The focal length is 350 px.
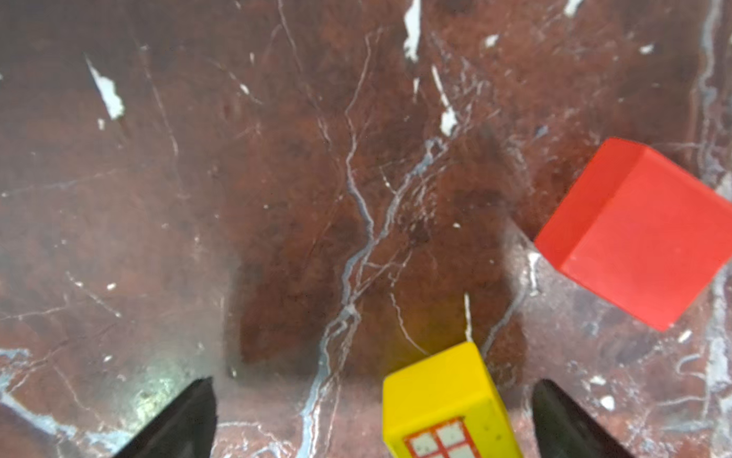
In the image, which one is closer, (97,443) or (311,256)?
(311,256)

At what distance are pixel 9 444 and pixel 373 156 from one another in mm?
151

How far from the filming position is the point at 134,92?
84 millimetres

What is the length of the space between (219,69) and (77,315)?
0.080 metres

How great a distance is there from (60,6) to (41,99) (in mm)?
22

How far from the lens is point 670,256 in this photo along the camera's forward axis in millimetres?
75

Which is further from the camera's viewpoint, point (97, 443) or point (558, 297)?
point (97, 443)

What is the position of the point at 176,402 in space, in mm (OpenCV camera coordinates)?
(-44, 38, 87)

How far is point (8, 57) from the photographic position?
8.3 cm

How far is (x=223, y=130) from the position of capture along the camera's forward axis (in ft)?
0.282

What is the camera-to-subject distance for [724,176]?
0.272 feet

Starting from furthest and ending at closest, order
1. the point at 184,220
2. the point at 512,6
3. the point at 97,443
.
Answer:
1. the point at 97,443
2. the point at 184,220
3. the point at 512,6

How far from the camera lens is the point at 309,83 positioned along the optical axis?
81 mm

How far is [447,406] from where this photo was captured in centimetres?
8.8

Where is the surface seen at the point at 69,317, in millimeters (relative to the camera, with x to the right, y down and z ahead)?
(-86, 24, 107)

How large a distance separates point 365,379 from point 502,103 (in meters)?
0.082

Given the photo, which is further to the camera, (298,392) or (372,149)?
(298,392)

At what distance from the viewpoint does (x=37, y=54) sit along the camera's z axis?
8.2 cm

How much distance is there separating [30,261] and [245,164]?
68mm

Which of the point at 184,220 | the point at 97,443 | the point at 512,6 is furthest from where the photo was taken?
the point at 97,443

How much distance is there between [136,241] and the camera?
0.098 metres

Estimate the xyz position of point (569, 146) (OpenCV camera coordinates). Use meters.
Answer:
(0.049, -0.019, 0.083)

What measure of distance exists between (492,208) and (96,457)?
14.8 cm
